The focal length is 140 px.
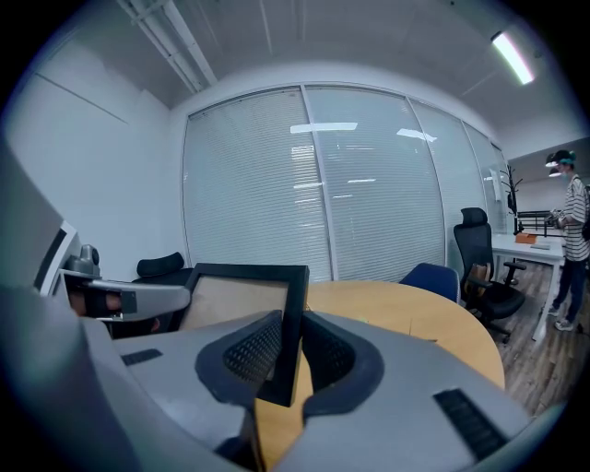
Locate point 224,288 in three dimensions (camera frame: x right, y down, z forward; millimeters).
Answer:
(-74, 49, 130)

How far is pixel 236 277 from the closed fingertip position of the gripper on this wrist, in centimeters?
6.1

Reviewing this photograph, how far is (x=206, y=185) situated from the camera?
845 millimetres

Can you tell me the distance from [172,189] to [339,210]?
123.4cm

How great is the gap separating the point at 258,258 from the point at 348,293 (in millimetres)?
579

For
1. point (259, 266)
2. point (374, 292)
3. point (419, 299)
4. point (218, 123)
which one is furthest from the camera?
point (218, 123)

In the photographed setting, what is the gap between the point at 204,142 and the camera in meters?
0.83

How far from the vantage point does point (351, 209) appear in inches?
33.86

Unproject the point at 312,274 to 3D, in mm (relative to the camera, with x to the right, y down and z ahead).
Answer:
(110, 222, 884)

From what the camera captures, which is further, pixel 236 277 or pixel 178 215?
pixel 178 215

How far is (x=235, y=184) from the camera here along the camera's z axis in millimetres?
849

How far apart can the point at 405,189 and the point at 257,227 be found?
3.606ft

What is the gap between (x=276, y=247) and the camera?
0.88 meters

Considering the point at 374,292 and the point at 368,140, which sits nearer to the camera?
the point at 374,292

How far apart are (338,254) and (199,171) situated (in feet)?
3.79

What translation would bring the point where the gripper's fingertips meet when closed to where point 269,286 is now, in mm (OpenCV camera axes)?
(-17, -11, 15)

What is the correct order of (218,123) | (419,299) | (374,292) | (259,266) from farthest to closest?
(218,123), (374,292), (419,299), (259,266)

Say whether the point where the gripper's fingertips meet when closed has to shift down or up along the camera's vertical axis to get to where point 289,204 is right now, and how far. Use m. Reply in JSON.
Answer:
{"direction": "up", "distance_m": 0.282}

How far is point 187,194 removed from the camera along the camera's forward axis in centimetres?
84.5

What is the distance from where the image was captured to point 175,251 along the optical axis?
824mm

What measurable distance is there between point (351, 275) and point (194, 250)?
3.664ft

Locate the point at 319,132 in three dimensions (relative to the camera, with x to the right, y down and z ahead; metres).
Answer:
(0.165, -0.767, 0.831)

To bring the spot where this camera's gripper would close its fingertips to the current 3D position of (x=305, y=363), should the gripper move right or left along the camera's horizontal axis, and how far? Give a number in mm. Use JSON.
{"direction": "right", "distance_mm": 32}

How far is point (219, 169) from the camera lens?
841 millimetres

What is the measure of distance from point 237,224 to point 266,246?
0.24 meters

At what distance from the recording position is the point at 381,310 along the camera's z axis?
468 mm
